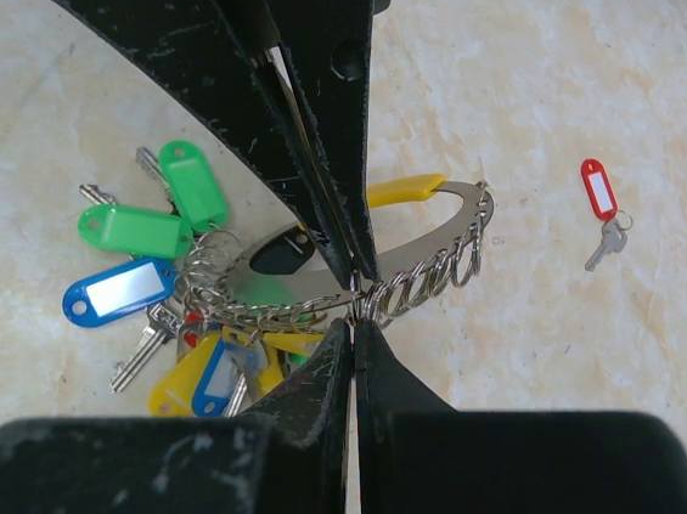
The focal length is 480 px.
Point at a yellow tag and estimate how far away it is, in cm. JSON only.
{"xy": [170, 395], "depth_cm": 21.5}
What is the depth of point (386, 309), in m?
0.16
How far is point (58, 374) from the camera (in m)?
0.20
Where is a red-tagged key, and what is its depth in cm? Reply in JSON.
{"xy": [592, 170], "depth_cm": 35.9}
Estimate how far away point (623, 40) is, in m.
0.40
